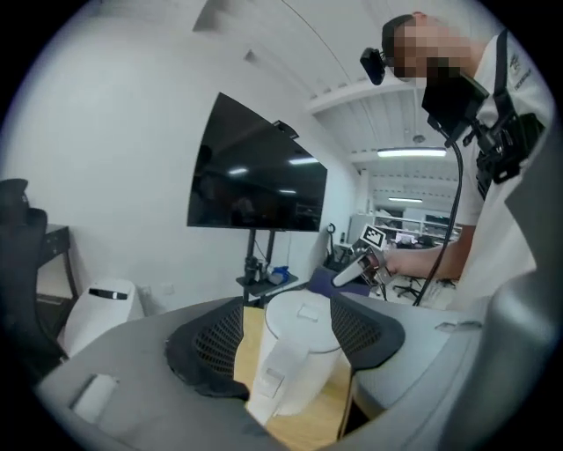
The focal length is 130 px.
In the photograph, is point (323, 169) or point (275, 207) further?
point (323, 169)

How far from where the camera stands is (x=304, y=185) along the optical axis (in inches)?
42.91

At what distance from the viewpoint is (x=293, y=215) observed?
104.9 centimetres

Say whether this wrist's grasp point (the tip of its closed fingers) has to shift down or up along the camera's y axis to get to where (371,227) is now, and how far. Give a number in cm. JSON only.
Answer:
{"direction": "up", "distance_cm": 5.2}

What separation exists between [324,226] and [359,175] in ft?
7.23

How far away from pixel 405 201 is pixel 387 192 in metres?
0.73

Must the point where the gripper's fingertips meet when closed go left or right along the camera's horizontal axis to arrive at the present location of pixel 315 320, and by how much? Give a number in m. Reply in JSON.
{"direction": "right", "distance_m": 0.036}

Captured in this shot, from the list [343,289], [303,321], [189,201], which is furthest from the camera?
[189,201]

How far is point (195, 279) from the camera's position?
3.086ft

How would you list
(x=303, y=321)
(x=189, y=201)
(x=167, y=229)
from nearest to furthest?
(x=303, y=321), (x=189, y=201), (x=167, y=229)

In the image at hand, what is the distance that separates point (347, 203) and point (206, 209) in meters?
2.82

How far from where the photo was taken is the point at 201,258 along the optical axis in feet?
3.16

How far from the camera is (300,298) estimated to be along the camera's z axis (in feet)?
0.73

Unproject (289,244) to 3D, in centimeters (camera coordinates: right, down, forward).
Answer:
(6.9, 21.3, 162.0)

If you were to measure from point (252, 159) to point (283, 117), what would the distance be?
3.541 ft

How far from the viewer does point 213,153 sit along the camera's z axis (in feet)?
1.74

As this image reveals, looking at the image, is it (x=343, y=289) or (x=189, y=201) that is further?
(x=189, y=201)

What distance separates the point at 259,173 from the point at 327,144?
183.4cm

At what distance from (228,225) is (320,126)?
6.989 feet

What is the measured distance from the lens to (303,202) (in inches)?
43.65

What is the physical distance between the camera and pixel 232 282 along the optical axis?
3.895ft

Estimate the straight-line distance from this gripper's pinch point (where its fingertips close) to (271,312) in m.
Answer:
0.10

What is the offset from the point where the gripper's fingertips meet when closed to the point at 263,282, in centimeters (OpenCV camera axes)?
(-15.4, 33.5, 77.8)

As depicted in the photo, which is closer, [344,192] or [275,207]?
[275,207]

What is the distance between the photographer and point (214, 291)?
3.488 feet

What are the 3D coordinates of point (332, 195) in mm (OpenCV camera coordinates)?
(852, -562, 2208)

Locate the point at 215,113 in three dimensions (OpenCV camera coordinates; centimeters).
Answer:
(-32.9, -55.0, 47.9)
